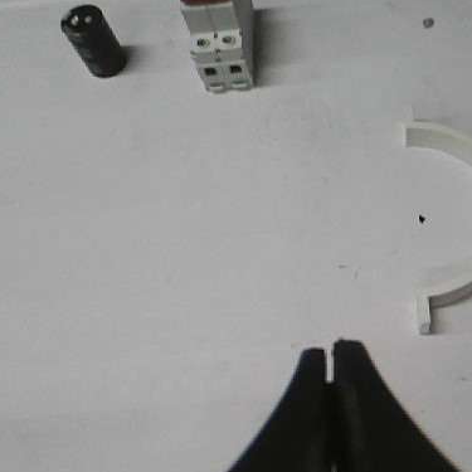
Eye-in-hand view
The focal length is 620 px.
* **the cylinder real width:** 2.8 cm.
